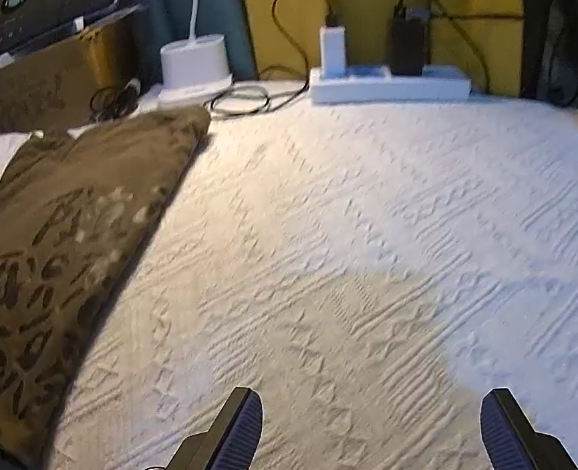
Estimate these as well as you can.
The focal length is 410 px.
The distance from the camera to the surface at (210, 88) exceeds that to the surface at (299, 309) by 30.8 centimetres.
